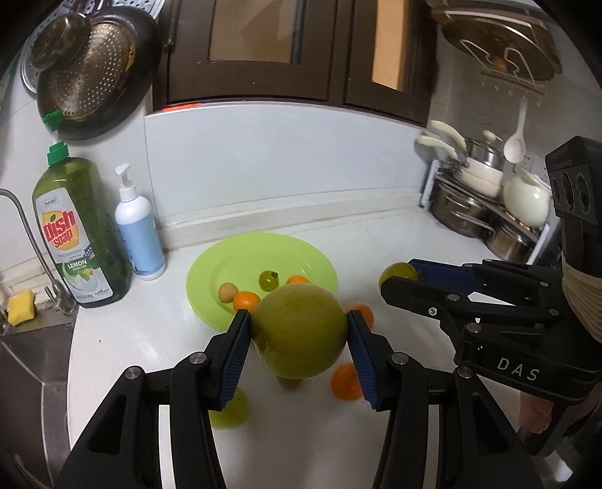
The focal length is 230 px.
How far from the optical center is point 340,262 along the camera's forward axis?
40.3 centimetres

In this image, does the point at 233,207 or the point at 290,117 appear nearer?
the point at 290,117

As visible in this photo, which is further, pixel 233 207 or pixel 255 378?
pixel 233 207

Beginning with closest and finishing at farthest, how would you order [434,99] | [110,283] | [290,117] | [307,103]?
[110,283] → [290,117] → [307,103] → [434,99]

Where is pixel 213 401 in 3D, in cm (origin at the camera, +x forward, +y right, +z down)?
(6.1, -2.8, 4.8)

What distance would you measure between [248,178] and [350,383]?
36.7 cm

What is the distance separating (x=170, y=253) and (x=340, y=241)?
330 millimetres

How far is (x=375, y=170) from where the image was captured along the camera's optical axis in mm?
527

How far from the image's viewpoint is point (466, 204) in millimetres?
498

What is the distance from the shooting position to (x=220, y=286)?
0.30 meters

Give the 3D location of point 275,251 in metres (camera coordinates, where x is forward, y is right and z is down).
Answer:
(0.396, -0.039, -0.006)

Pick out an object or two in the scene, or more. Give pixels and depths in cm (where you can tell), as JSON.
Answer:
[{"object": "large yellow-green round fruit", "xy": [300, 331], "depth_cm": 9.4}, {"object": "white pump bottle", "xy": [137, 230], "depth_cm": 26.6}, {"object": "lime-green plate", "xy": [301, 248], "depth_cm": 39.6}, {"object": "green dish soap bottle", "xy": [79, 233]}, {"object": "green fruit", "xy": [230, 410]}]

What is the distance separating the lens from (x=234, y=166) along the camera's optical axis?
0.38m

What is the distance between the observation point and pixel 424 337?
0.28 meters

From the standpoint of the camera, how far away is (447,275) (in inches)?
5.23

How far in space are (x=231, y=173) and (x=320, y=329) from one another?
0.36 meters

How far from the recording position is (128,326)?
24.8 cm

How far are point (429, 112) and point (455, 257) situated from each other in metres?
0.49
